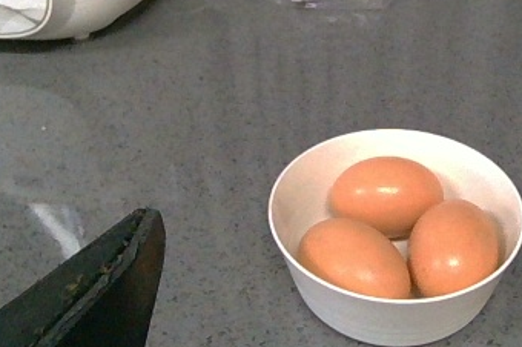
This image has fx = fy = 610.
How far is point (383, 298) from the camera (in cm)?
25.7
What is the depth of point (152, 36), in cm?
55.2
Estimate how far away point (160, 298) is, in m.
0.297
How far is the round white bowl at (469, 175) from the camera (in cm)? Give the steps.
Real size ≈ 11.4 cm
Edge pixels: (358, 132), (450, 333)
Size in the image = √((450 - 358)² + (333 - 132)²) = 221 px
Depth = focal length × real size / size in the image = 610 × 11.4 / 221 = 31.5 cm
